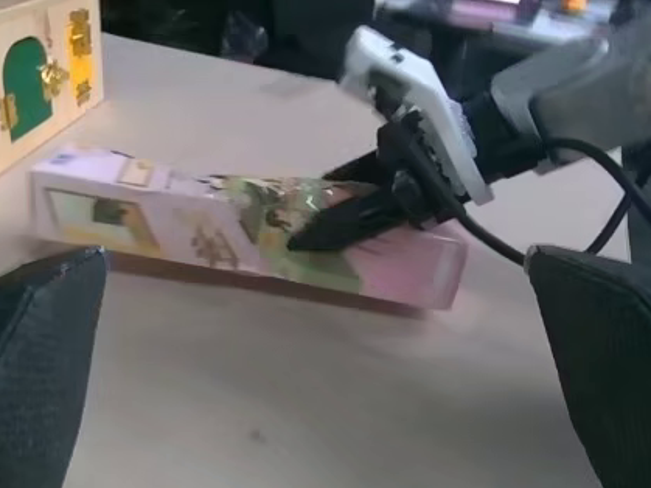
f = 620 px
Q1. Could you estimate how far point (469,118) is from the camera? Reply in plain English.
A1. It's 32.8 cm away.

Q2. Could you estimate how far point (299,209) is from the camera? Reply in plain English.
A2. It's 34.1 cm away.

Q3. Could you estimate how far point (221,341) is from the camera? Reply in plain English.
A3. It's 33.9 cm away.

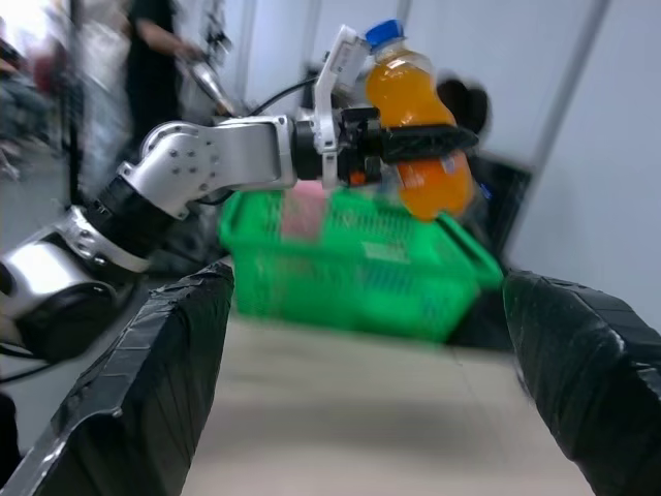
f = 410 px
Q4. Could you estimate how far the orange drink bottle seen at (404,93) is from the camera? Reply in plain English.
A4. It's 32.5 cm away.

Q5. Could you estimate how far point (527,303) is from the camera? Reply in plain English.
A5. It's 9.2 cm away.

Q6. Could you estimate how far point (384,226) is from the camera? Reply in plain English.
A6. It's 82.0 cm away.

